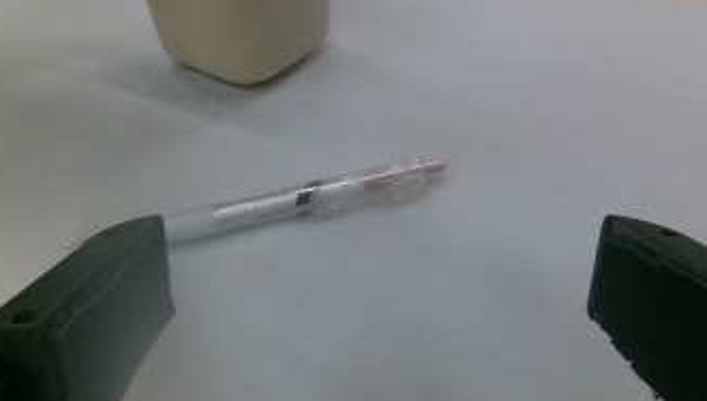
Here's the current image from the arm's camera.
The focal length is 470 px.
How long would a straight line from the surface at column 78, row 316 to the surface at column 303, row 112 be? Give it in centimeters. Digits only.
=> 18.7
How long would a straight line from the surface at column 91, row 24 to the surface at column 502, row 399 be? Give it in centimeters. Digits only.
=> 33.9
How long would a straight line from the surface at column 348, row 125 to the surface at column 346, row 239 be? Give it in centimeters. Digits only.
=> 7.3
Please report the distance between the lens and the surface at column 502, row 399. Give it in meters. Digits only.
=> 0.134
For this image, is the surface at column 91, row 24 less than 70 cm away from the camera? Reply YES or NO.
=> YES
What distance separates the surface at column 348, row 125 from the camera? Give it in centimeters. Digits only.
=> 22.9
